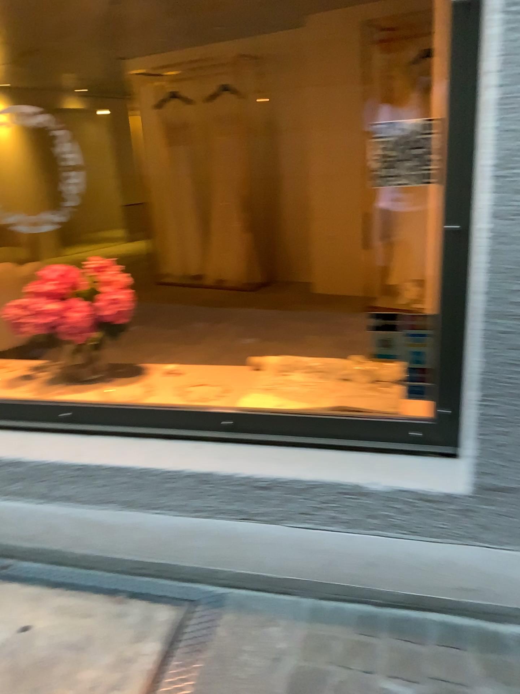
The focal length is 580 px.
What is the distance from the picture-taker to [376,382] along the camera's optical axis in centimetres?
184

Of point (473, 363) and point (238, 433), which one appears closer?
point (473, 363)

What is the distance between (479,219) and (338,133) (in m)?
3.11

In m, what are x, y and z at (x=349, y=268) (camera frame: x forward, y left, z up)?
(4.34, -0.68, 0.53)

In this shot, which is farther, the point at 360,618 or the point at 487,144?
the point at 360,618

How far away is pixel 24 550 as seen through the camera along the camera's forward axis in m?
1.82

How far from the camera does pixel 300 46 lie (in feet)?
13.0

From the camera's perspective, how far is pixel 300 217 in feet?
14.1

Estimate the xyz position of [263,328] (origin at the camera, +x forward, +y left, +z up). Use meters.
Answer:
(4.10, -0.03, 0.08)

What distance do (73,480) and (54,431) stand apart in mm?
193

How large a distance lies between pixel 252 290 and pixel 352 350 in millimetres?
1224

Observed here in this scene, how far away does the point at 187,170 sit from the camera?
4453 millimetres

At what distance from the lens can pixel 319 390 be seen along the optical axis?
5.97ft

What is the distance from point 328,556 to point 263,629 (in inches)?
9.9

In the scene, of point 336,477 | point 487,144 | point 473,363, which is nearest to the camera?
point 487,144

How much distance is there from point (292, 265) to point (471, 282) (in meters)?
3.21

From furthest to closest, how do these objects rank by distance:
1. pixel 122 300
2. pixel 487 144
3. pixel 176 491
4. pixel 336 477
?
pixel 122 300
pixel 176 491
pixel 336 477
pixel 487 144

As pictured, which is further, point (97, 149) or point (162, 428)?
point (97, 149)

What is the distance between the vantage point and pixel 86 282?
1.99 metres

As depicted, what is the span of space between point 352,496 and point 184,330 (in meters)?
2.80

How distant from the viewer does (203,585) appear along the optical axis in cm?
167

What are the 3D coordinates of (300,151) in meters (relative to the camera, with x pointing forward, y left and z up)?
(4.16, -0.30, 1.35)

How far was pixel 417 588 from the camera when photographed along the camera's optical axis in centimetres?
152
